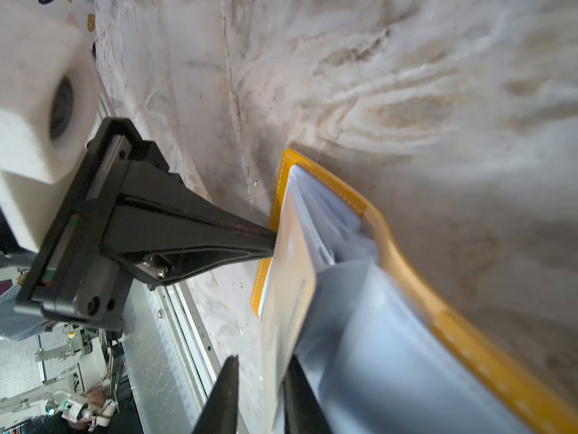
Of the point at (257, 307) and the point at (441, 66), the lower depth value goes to the point at (441, 66).
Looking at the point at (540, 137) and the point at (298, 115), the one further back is the point at (298, 115).
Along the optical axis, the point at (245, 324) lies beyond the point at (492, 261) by 4.1 inches.
